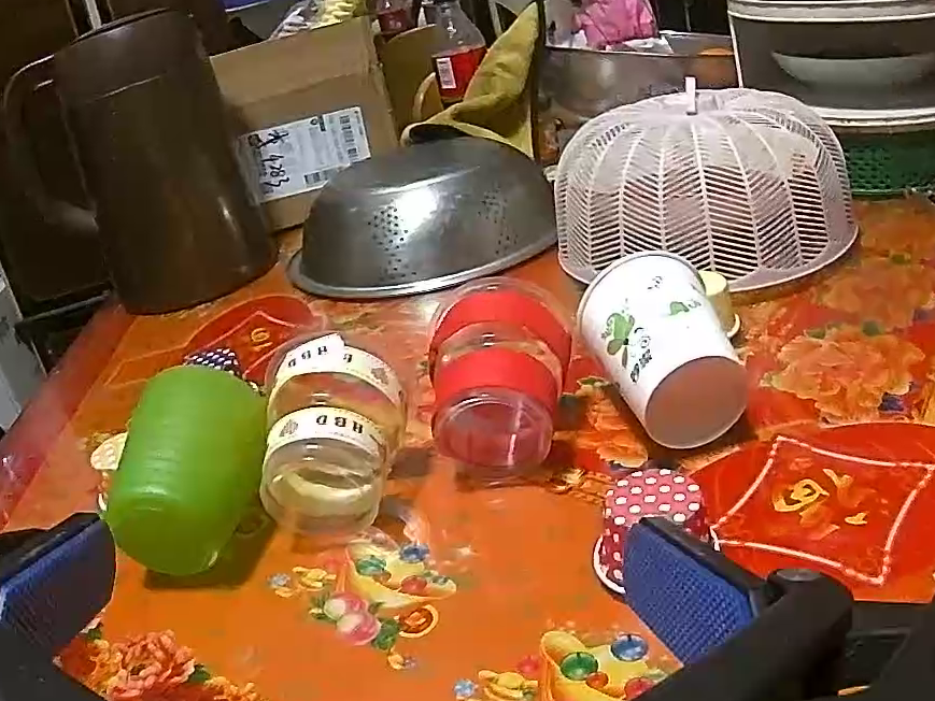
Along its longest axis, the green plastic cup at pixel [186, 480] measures 0.09 m.
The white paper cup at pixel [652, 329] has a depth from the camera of 0.33 m.
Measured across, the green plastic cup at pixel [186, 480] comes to 0.06 m.
